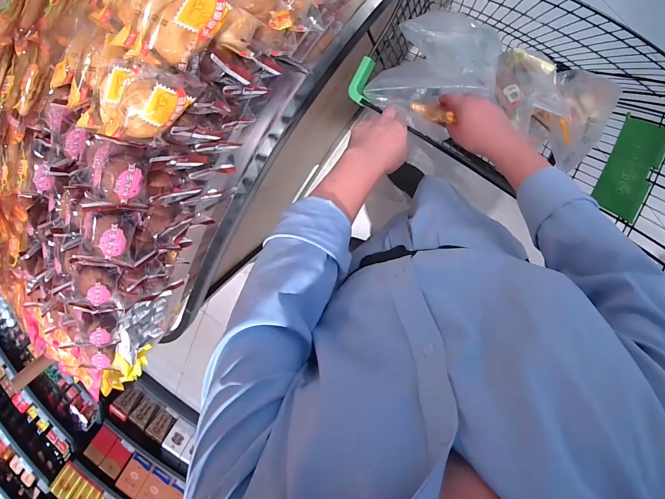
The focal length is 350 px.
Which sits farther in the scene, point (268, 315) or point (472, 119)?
point (472, 119)

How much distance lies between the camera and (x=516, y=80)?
64.8 cm

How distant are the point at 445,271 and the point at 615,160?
697 millimetres

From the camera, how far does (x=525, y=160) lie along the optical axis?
392mm

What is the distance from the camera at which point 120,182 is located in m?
0.352

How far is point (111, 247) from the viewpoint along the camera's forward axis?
1.300ft

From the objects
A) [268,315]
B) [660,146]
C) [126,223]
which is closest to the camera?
[268,315]

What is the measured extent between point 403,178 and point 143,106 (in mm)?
1132

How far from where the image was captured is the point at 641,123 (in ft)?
1.751

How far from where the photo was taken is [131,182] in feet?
1.182

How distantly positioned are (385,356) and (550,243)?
0.765 ft

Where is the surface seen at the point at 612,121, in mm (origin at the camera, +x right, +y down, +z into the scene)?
(687, -335, 606)

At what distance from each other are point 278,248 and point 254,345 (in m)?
0.109

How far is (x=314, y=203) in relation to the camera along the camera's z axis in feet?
1.273

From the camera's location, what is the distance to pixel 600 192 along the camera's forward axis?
2.112 ft

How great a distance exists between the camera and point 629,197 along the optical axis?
56.3cm

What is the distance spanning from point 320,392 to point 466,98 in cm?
43.7

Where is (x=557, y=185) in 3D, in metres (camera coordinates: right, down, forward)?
(0.257, -0.076, 0.332)

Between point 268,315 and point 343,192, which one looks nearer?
point 268,315

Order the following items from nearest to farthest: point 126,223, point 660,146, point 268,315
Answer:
1. point 268,315
2. point 126,223
3. point 660,146

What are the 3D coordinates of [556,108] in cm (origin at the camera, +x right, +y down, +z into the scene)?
(46.7, -31.1, 57.8)

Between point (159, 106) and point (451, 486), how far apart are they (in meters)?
0.417

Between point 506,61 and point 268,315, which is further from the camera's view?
point 506,61
